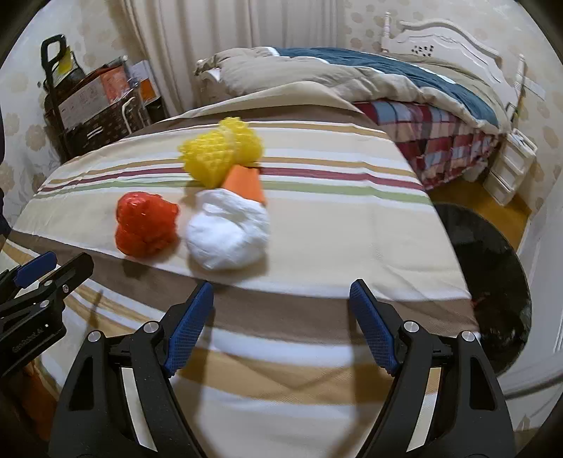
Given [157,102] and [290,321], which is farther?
[157,102]

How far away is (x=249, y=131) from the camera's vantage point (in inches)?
7.09

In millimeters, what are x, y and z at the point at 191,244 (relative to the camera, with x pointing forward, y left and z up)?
(122, 54, -10)

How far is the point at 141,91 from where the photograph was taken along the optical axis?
109.4 centimetres

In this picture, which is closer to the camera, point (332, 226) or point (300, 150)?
point (332, 226)

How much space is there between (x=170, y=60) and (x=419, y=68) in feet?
6.328

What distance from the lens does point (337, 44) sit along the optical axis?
1.661 metres

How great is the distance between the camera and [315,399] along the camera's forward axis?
3.35 inches

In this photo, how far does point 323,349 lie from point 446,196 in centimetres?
144.8

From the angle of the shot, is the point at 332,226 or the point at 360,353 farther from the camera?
the point at 332,226

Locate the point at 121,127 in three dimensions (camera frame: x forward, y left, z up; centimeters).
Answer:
(76.5, 79.2, 49.1)

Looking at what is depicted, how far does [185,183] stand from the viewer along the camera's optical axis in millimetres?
205

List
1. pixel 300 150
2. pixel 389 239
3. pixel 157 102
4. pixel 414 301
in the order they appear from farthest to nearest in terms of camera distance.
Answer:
pixel 157 102 → pixel 300 150 → pixel 389 239 → pixel 414 301

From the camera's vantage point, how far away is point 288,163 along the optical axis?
8.43 inches

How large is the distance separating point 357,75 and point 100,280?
53.5 centimetres

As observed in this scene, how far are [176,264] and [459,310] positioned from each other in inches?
8.09

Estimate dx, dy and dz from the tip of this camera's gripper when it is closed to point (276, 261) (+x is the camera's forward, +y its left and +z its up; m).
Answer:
(0.013, 0.005, 0.014)

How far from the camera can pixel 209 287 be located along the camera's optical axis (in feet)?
0.367

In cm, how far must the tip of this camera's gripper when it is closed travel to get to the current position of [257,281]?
1.8

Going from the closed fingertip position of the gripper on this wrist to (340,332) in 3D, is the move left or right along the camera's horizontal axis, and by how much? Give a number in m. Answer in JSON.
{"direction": "right", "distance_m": 0.032}

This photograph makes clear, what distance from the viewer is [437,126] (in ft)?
1.728

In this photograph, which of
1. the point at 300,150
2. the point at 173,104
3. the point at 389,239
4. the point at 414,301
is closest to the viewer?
the point at 414,301

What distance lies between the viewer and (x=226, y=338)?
0.109 metres

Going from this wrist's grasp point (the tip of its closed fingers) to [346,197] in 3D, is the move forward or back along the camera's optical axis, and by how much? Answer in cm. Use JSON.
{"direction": "forward", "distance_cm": 4.9}

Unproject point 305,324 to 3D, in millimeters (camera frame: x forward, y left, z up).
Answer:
(114, -13, -55)

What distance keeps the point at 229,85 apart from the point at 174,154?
377 mm
